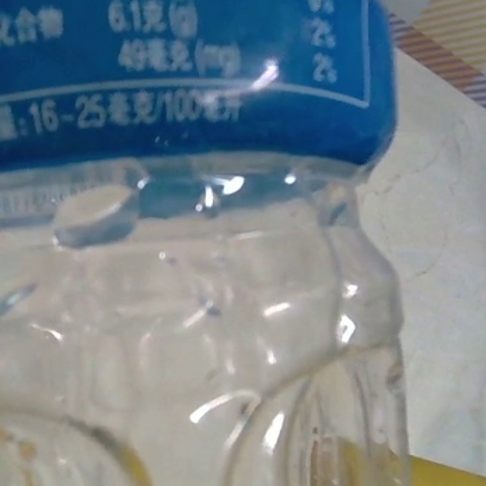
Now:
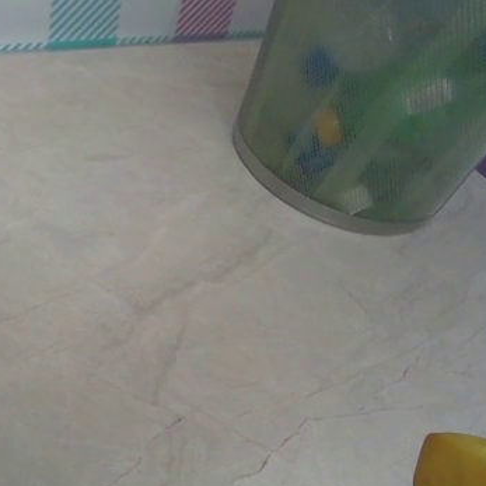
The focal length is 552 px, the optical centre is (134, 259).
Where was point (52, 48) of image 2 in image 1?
out of view
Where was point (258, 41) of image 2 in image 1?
out of view
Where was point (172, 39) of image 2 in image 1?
out of view
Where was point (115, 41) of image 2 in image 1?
out of view
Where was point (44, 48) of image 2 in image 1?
out of view
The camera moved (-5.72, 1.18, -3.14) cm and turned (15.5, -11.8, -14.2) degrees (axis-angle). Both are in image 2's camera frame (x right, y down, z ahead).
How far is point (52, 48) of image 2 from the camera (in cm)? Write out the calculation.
Match in image 1: out of view, so can't triangulate
Depth by eye ≈ 63.1 cm
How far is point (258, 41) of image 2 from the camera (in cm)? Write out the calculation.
Match in image 1: out of view, so can't triangulate
Depth by eye ≈ 72.9 cm
